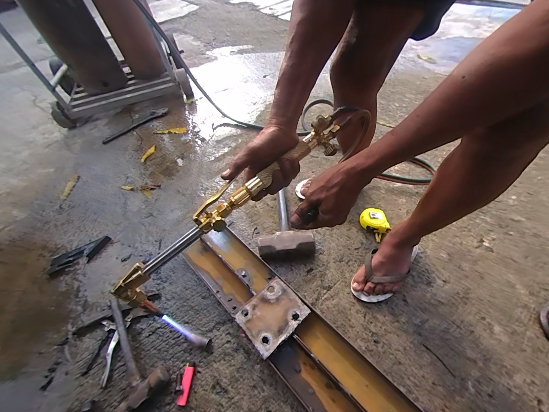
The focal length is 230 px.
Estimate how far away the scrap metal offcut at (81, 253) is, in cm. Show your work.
Edge pixels: (48, 266), (111, 240)
Physical size ≈ 21.9 cm
Apparent size = sqrt((111 - 48)^2 + (266 - 240)^2) = 68 px
Distance = focal length * physical size / apparent size = 230 * 21.9 / 68 = 74.1 cm
